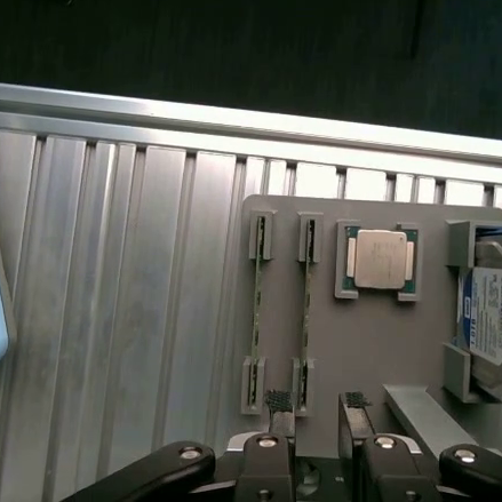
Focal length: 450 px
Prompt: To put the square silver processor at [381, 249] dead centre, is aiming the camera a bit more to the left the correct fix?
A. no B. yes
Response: A

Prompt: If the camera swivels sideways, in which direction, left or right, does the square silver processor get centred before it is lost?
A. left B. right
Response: B

